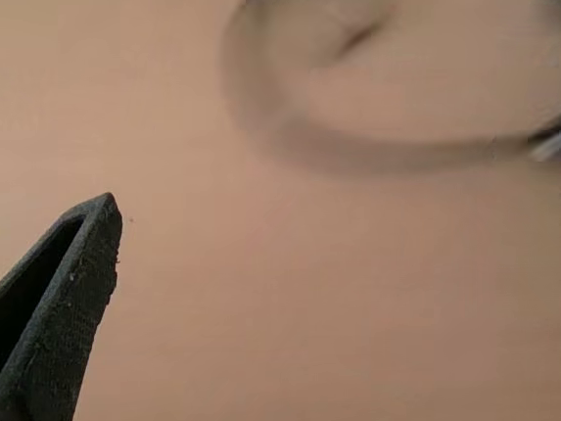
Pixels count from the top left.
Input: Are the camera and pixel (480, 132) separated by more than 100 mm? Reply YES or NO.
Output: YES
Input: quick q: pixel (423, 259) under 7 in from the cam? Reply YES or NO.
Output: NO
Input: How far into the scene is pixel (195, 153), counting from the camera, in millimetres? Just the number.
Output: 292
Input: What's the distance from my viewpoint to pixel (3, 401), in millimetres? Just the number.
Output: 72
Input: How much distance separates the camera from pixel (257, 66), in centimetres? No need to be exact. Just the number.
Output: 31
